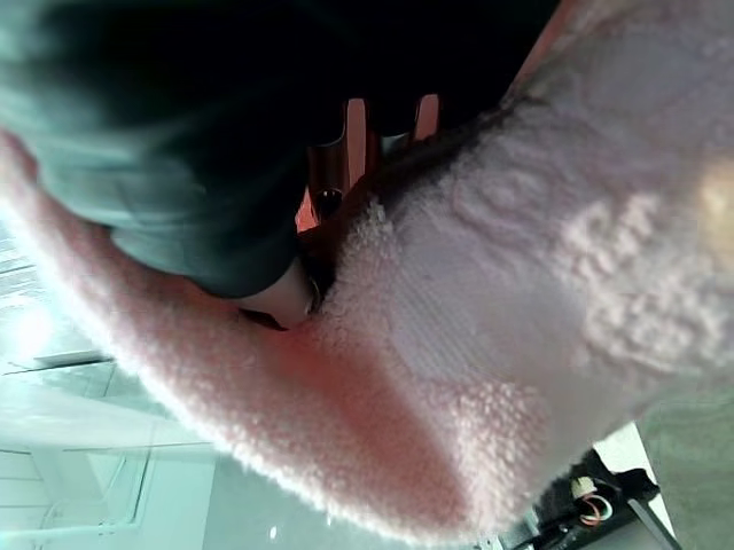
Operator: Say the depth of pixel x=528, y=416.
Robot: 10.3 cm
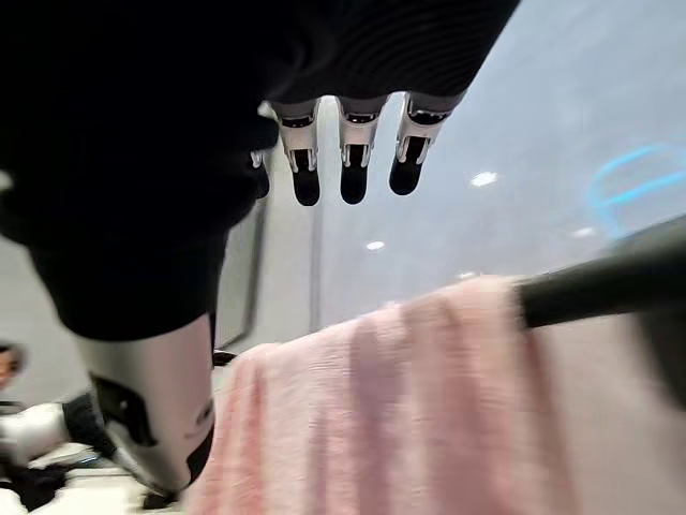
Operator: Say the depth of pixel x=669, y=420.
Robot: 13.6 cm
